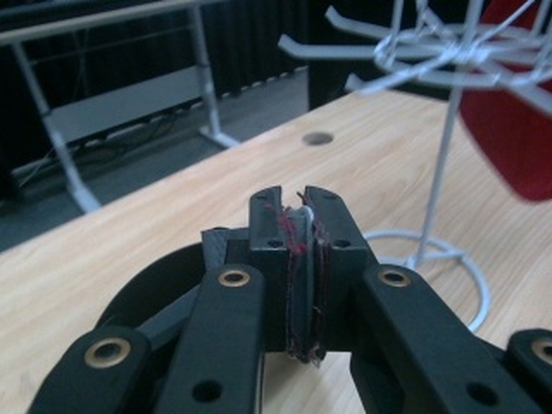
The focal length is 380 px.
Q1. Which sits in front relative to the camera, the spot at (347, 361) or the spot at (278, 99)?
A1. The spot at (347, 361)

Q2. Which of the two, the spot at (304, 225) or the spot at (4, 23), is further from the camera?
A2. The spot at (4, 23)

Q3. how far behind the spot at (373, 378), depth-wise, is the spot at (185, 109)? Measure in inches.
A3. Around 89.1 in

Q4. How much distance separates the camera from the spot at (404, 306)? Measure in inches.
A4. Around 2.6 in

